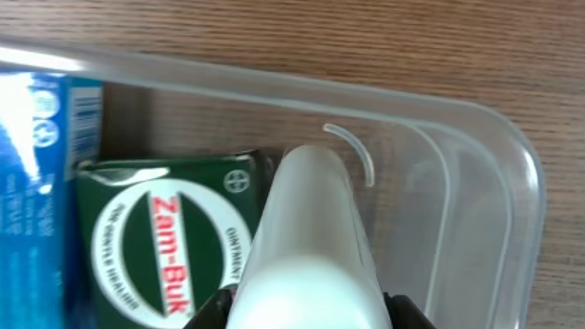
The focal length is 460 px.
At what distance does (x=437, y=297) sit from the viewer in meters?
0.194

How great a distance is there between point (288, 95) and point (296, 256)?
0.112 meters

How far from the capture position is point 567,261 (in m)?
0.189

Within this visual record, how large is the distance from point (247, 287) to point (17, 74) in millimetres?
117

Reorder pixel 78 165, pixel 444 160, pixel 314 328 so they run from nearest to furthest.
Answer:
pixel 314 328 → pixel 78 165 → pixel 444 160

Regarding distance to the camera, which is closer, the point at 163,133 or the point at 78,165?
the point at 78,165

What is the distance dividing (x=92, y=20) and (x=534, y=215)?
0.194 m

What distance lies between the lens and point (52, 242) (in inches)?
6.18

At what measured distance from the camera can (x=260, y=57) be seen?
180 millimetres

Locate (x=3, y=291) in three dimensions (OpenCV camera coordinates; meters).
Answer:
(-0.097, 0.043, 0.161)

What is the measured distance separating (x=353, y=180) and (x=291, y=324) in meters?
0.116

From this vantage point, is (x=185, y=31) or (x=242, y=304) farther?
(x=185, y=31)

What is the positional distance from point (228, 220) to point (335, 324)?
8.6 centimetres

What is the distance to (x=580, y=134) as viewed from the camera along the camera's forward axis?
0.590 ft

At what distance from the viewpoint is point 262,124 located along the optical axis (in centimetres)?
18.4

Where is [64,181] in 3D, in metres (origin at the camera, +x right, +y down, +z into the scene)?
(-0.074, 0.005, 0.155)

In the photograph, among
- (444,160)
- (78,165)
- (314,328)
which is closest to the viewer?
(314,328)

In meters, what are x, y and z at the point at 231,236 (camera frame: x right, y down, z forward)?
(-0.020, 0.024, 0.156)

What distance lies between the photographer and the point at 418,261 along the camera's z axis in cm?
19.2

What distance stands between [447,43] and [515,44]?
2.7 centimetres

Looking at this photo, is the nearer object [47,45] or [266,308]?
[266,308]

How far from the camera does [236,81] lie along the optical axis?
0.595 ft

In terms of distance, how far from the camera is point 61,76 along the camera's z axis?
14.9 cm
